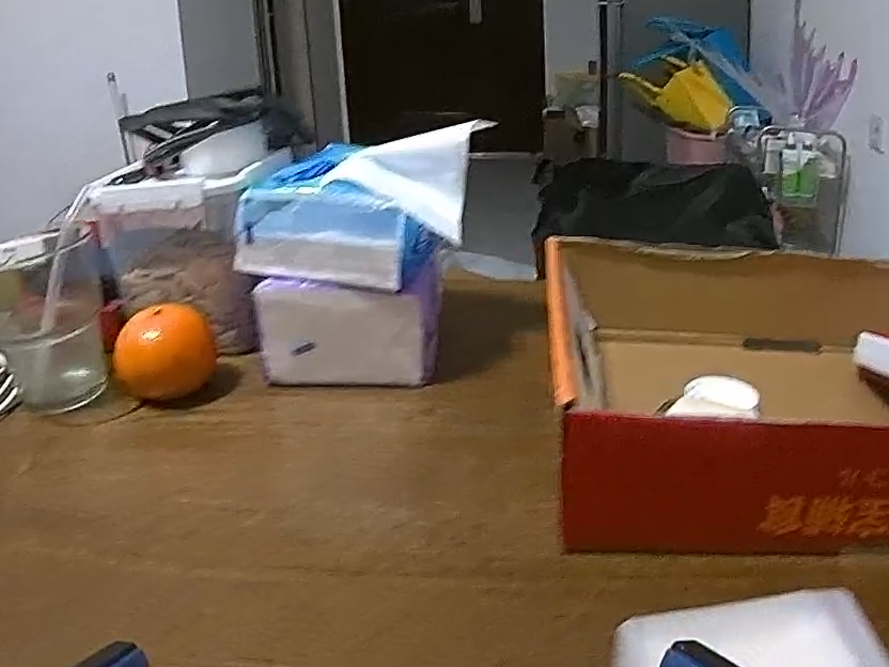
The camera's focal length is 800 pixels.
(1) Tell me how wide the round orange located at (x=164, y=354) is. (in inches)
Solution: Something like 2.5 in.
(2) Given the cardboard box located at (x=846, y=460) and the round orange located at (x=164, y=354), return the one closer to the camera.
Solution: The cardboard box is nearer the lens.
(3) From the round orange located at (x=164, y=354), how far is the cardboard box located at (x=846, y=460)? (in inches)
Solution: I get 14.3 in.
